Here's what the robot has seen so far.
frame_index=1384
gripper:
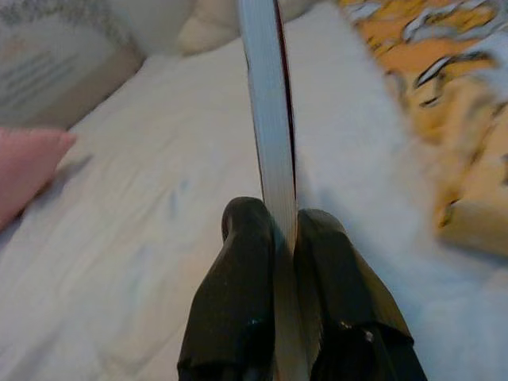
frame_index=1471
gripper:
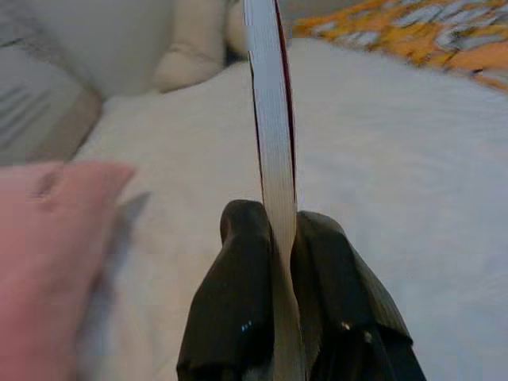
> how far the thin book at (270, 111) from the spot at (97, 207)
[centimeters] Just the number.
34.2
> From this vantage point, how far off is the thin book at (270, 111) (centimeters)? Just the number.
8.3
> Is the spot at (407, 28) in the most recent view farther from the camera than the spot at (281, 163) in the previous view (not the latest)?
Yes.
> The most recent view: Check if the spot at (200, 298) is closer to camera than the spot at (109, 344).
Yes.
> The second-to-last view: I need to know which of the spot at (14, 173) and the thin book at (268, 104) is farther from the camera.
spot at (14, 173)
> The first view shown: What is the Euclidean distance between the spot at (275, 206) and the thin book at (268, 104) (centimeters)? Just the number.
2.6
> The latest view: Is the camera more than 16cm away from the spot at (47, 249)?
Yes.
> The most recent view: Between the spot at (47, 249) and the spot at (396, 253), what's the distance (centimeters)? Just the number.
31.7
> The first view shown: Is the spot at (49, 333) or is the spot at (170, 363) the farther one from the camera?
spot at (49, 333)
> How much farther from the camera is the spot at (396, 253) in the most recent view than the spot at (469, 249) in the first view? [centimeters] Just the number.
7.3
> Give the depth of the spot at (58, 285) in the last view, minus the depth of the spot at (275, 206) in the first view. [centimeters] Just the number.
18.7
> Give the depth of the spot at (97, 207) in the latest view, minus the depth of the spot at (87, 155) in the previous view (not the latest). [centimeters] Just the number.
-27.8
